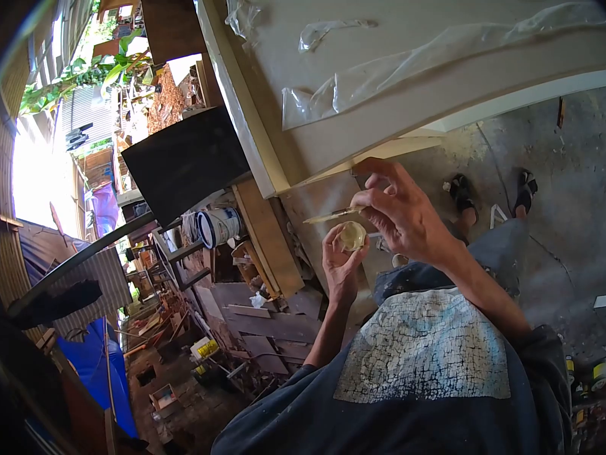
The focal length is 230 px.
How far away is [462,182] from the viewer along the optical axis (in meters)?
0.94

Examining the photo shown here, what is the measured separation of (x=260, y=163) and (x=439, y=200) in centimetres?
120.6

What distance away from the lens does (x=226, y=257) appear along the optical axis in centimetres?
197.7

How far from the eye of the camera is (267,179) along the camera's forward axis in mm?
190

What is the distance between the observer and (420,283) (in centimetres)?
45.5

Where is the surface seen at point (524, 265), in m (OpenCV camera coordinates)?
(0.596, 0.102, 0.405)

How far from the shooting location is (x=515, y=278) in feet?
1.20

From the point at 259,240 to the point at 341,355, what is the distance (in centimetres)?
105.9

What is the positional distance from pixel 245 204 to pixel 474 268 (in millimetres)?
1181

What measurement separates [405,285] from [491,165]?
902mm

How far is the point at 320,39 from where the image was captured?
0.12 metres

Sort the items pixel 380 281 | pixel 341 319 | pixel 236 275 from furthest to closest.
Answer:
1. pixel 236 275
2. pixel 380 281
3. pixel 341 319

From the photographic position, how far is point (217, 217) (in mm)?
1166

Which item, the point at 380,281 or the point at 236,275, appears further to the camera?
the point at 236,275

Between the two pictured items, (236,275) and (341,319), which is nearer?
(341,319)

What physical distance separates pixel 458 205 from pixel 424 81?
111.9 cm

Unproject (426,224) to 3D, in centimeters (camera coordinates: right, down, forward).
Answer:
(14.1, -0.4, 24.0)

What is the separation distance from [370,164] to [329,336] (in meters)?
0.33

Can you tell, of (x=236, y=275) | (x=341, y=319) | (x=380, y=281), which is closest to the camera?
(x=341, y=319)

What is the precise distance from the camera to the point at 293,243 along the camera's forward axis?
54.04 inches

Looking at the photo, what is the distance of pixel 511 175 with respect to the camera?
76.7 centimetres

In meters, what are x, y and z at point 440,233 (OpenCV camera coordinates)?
(0.166, 0.006, 0.245)
